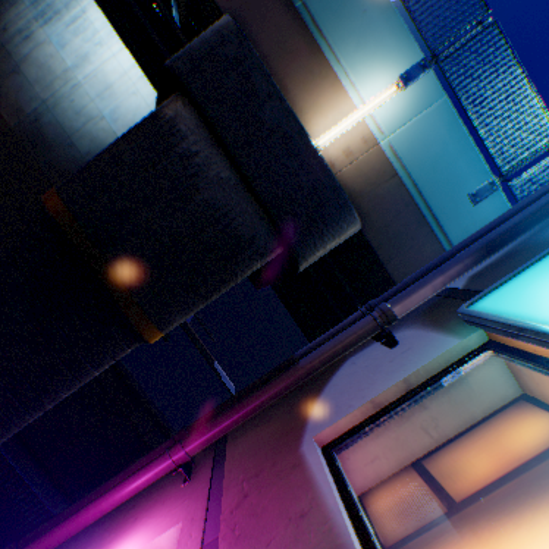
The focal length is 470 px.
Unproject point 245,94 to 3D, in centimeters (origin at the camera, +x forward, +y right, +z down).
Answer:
(850, -53, -294)

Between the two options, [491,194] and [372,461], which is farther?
[491,194]

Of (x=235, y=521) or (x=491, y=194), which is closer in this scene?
(x=235, y=521)

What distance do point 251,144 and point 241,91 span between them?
33.7 inches

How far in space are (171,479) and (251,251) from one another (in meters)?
4.62

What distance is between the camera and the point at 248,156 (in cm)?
852

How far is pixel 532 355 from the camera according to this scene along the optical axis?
10.9 feet

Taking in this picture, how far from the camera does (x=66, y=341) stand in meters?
8.48

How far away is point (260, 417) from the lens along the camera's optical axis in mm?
5122

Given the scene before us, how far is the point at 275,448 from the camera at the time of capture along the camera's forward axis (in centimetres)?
408

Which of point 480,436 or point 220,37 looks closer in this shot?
point 480,436

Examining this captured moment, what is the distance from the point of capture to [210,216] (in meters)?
8.57

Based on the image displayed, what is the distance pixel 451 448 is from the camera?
3.72 meters

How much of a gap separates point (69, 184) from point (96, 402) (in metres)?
14.4

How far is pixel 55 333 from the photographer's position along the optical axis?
8.46m

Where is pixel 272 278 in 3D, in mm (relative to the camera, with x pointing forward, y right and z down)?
(10458, -86, 145)

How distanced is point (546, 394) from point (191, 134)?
6.89m

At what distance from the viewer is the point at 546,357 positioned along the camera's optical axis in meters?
3.19

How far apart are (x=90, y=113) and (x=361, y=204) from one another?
41.0 feet

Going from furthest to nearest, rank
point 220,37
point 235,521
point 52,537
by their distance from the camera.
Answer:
point 220,37 → point 52,537 → point 235,521

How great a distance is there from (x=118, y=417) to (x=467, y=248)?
62.0ft

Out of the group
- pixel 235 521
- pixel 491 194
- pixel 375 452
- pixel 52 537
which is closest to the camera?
pixel 235 521

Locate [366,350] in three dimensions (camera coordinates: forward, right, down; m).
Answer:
(5.11, 0.97, 0.84)
